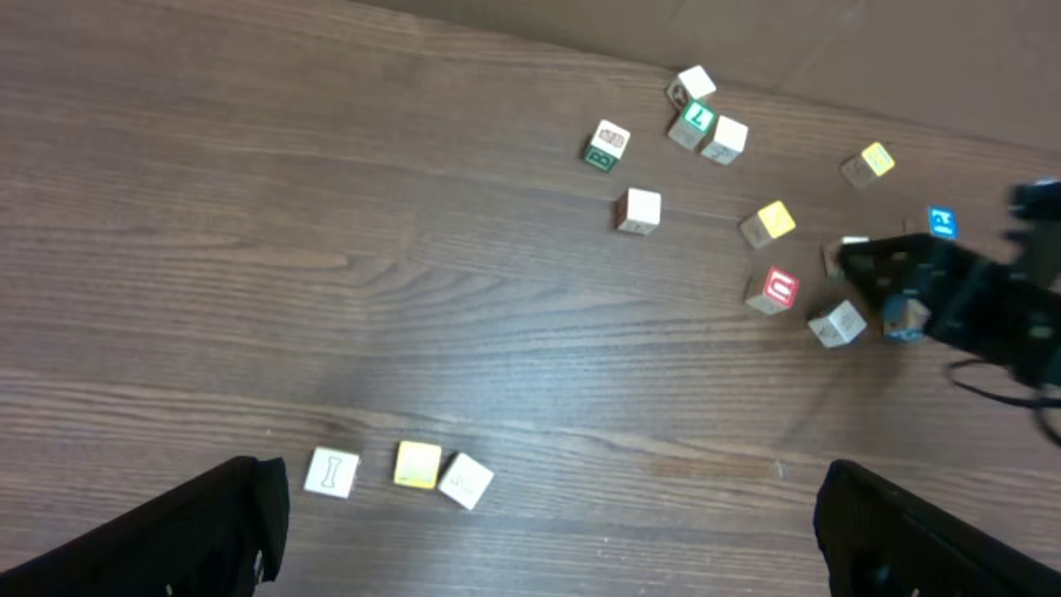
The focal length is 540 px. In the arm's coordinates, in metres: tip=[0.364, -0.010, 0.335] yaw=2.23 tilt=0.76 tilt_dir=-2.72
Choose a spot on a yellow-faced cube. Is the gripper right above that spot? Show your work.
Yellow-faced cube: at (418, 455)
Spot straight below the gripper: (435, 463)
Offset right in the picture ≈ -0.013 m
Offset up in the picture ≈ 0.005 m
Picture right, in the arm's axes = (cos(yaw), sin(yaw)) = (cos(2.23), sin(2.23)) = (-0.612, 0.790)
Picture up, in the arm's axes = (-sin(yaw), cos(yaw)) = (-0.790, -0.612)
Move = offset right * picture right + offset up * picture up = -0.013 * (-0.612, 0.790) + 0.005 * (-0.790, -0.612) = (0.004, -0.013) m
Goal = tip + move = (0.364, -0.010) + (0.004, -0.013) = (0.368, -0.023) m
Length of the move = sqrt(0.004^2 + (-0.013)^2) = 0.014 m
Lined up (within 0.02 m)? 0.014 < 0.02, so yes
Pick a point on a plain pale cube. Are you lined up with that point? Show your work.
Plain pale cube: at (466, 480)
Spot straight below the gripper: (435, 463)
Offset right in the picture ≈ 0.023 m
Offset up in the picture ≈ -0.011 m
Picture right, in the arm's axes = (cos(yaw), sin(yaw)) = (cos(2.23), sin(2.23)) = (-0.612, 0.790)
Picture up, in the arm's axes = (-sin(yaw), cos(yaw)) = (-0.790, -0.612)
Move = offset right * picture right + offset up * picture up = 0.023 * (-0.612, 0.790) + (-0.011) * (-0.790, -0.612) = (-0.005, 0.025) m
Goal = tip + move = (0.364, -0.010) + (-0.005, 0.025) = (0.359, 0.015) m
Length of the move = sqrt((-0.005)^2 + 0.025^2) = 0.025 m
Lined up (within 0.02 m)? 0.025 >= 0.02, so no
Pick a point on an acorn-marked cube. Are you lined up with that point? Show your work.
Acorn-marked cube: at (609, 141)
Spot straight below the gripper: (435, 463)
Offset right in the picture ≈ 0.139 m
Offset up in the picture ≈ 0.279 m
Picture right, in the arm's axes = (cos(yaw), sin(yaw)) = (cos(2.23), sin(2.23)) = (-0.612, 0.790)
Picture up, in the arm's axes = (-sin(yaw), cos(yaw)) = (-0.790, -0.612)
Move = offset right * picture right + offset up * picture up = 0.139 * (-0.612, 0.790) + 0.279 * (-0.790, -0.612) = (-0.305, -0.061) m
Goal = tip + move = (0.364, -0.010) + (-0.305, -0.061) = (0.059, -0.071) m
Length of the move = sqrt((-0.305)^2 + (-0.061)^2) = 0.311 m
Lined up (within 0.02 m)? 0.311 >= 0.02, so no
